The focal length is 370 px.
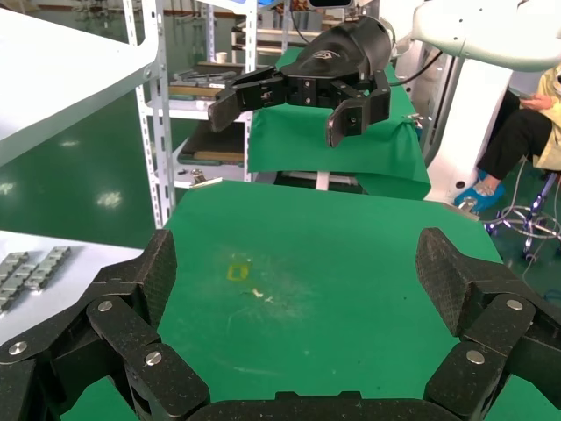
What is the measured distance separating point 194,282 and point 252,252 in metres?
0.114

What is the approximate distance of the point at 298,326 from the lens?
520mm

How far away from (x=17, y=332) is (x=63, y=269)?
0.466 ft

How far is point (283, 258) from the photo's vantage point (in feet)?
2.056

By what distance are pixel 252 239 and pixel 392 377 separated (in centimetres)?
30.6

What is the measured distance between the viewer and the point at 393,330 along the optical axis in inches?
20.87

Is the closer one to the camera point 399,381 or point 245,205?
point 399,381

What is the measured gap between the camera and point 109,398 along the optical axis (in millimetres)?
412

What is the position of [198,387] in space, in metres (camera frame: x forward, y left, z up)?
(0.080, 0.018, -0.038)

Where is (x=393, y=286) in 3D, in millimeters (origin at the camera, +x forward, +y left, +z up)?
(598, -175, -119)

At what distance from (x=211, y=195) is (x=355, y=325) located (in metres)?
0.387

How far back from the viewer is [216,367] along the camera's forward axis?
1.497ft

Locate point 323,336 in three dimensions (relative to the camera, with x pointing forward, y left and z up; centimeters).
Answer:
(51.0, -5.7, -17.0)

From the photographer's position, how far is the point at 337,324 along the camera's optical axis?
53.0 cm

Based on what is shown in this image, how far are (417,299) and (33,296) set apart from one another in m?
0.637

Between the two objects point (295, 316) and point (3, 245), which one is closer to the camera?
point (295, 316)

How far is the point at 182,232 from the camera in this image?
658mm

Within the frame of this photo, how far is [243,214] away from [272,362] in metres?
0.312

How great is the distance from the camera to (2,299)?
0.612 meters

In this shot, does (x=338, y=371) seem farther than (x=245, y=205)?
No

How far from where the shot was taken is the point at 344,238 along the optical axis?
68.4 cm
